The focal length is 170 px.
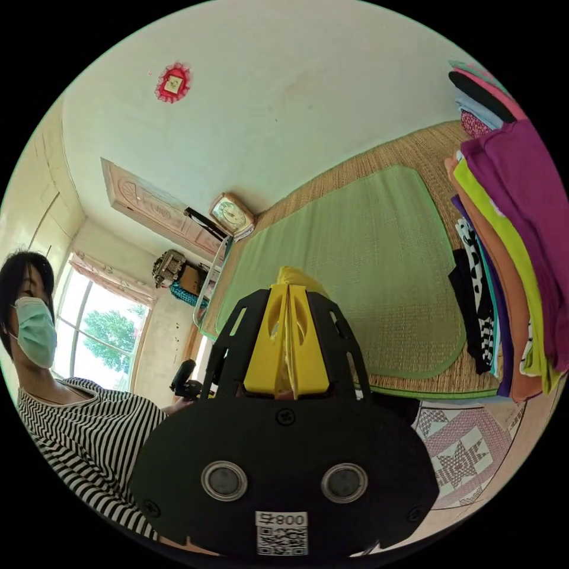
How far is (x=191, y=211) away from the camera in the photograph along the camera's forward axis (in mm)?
1496

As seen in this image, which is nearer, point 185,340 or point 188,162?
point 188,162

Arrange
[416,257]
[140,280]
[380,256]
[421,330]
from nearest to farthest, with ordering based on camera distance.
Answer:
1. [421,330]
2. [416,257]
3. [380,256]
4. [140,280]

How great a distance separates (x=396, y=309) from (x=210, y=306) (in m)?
1.344

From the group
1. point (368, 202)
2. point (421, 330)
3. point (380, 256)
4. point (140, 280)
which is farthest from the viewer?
point (140, 280)

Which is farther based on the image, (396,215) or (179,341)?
(179,341)

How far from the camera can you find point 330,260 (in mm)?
589

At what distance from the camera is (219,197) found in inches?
45.95

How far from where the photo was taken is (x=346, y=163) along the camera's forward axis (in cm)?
74.6

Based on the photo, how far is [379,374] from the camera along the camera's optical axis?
320mm

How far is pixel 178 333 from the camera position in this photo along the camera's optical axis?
318.5 centimetres

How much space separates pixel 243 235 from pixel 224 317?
0.790 meters

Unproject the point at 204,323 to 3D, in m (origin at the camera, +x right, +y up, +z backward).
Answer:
(-0.677, -0.279, -1.272)

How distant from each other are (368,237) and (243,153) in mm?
954

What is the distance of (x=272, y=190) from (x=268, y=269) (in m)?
0.665

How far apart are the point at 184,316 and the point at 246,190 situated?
3.241 metres

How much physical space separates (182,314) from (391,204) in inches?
156.72

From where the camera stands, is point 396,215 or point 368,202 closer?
point 396,215

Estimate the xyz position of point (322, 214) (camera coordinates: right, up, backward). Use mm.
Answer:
(172, 355, -728)

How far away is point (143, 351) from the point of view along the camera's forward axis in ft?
8.611

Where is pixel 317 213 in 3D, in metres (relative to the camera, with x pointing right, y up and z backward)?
(0.156, 0.379, -0.761)

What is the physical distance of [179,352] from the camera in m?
3.152

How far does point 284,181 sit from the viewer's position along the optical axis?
1.009m
